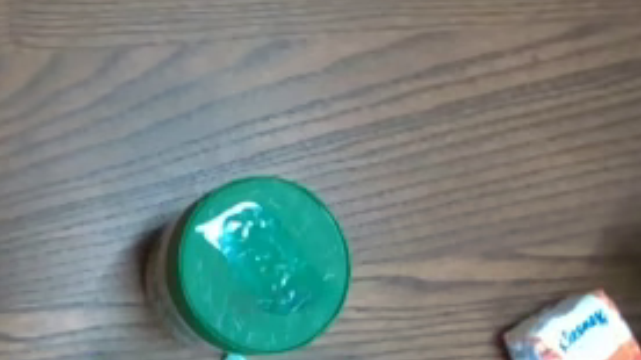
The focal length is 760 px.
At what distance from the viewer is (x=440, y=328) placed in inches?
15.29

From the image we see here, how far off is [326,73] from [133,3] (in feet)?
0.341

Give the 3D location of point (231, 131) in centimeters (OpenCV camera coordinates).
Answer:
(-4.5, -2.4, 37.0)

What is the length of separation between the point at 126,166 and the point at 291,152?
8.2 cm

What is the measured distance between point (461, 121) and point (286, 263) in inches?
6.78

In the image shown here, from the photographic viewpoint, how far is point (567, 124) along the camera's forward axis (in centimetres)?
43.7

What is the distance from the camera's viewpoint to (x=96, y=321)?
13.01 inches

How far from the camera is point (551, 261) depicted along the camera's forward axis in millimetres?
417

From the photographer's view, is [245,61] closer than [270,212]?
No

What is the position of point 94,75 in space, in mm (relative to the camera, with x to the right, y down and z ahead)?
(-109, -51, 351)

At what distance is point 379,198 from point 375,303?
0.052 metres

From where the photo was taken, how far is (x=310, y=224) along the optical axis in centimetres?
28.1

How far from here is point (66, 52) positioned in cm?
34.9

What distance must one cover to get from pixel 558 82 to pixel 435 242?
117 mm

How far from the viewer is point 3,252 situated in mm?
321

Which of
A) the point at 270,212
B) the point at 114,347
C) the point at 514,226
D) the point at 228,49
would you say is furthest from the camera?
the point at 514,226

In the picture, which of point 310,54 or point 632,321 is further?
point 632,321

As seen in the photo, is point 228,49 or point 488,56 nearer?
point 228,49

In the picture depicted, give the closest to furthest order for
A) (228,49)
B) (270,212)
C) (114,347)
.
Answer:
(270,212)
(114,347)
(228,49)

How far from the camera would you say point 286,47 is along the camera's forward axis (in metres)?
0.389

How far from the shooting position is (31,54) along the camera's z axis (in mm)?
343

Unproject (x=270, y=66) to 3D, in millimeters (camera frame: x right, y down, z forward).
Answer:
(-26, -57, 384)

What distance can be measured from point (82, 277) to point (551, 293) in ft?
0.775
